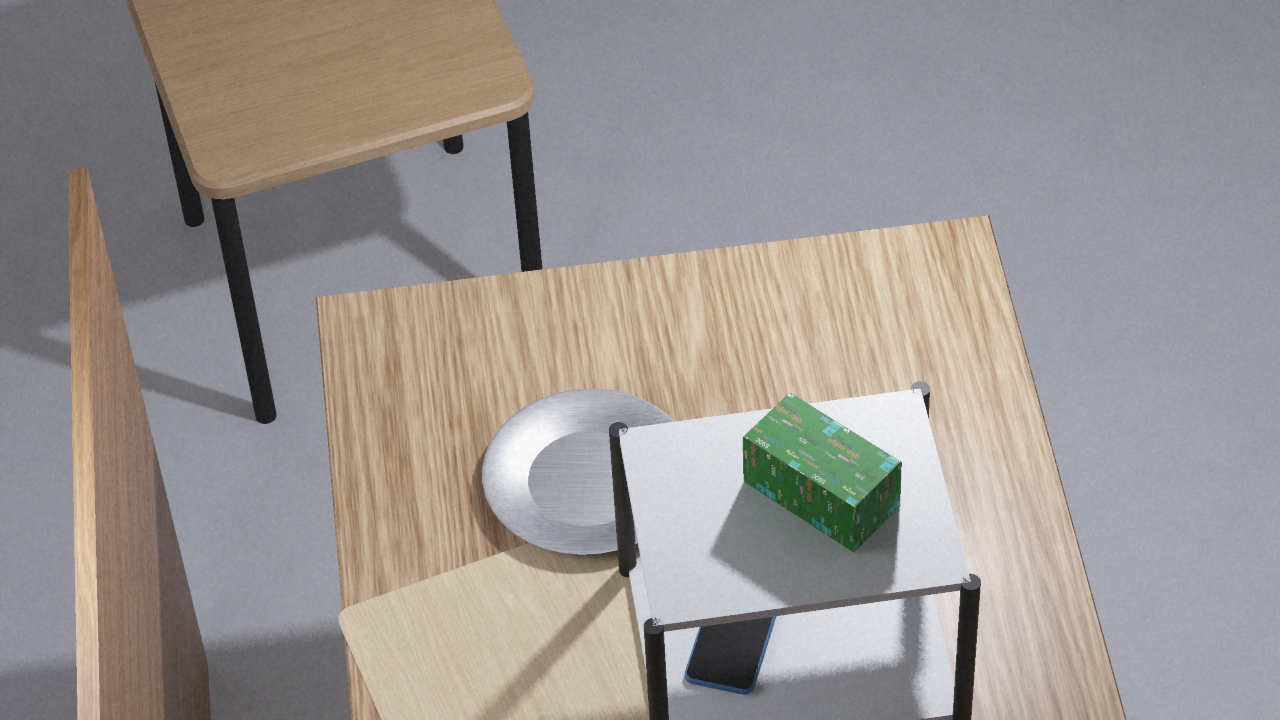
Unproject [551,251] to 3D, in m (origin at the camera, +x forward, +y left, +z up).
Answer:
(4.452, 0.122, 0.149)

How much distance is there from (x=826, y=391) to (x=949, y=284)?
20.1 cm

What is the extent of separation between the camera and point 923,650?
3.172 m

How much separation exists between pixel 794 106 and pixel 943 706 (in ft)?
5.390

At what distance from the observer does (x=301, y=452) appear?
4.238 meters

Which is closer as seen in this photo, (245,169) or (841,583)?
(841,583)

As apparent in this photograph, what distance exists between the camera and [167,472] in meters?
4.225

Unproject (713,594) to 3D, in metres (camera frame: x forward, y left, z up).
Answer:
(2.962, -0.067, -0.215)

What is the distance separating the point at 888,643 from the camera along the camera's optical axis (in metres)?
3.179

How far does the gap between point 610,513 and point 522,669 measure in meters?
0.207

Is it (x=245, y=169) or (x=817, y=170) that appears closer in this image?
(x=245, y=169)

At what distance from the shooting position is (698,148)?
456.8 cm

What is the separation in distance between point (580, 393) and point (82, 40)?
5.384 feet

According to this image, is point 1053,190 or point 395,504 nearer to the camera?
point 395,504

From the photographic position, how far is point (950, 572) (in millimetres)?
2968

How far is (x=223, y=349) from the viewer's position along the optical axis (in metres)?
4.359

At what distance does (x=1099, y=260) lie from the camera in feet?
14.442
